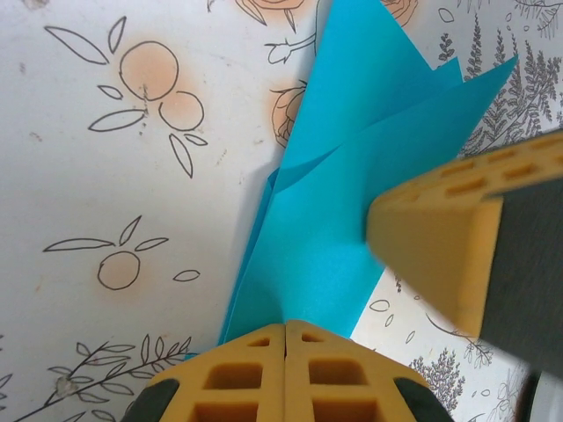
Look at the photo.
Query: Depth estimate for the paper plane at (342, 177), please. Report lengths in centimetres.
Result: approx. 9.8 centimetres
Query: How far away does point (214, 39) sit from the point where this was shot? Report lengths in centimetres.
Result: approx. 7.9 centimetres
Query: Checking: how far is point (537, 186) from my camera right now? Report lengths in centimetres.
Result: approx. 6.9 centimetres
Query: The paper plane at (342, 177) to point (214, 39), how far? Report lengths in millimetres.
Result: approx. 48 millimetres
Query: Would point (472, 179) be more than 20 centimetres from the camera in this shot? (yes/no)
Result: no
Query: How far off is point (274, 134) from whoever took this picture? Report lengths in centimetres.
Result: approx. 8.9 centimetres
